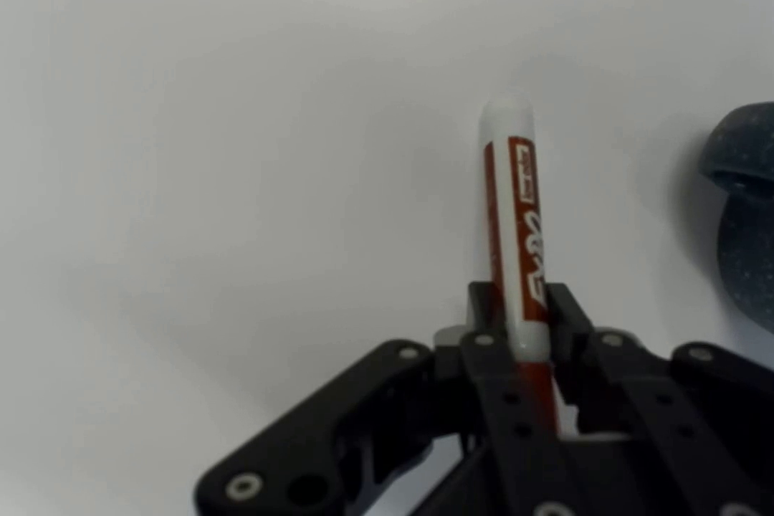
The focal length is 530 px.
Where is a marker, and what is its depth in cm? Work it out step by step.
Pixel: (507, 119)
Edges: (491, 265), (542, 261)
Size in pixels = sqrt((542 - 491)^2 + (265 - 261)^2) = 51 px
True size: about 1.7 cm
Depth = focal length * true size / size in pixels = 530 * 1.7 / 51 = 17.7 cm
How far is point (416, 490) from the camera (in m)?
0.24
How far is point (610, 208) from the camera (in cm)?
21.3
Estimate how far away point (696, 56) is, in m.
0.20
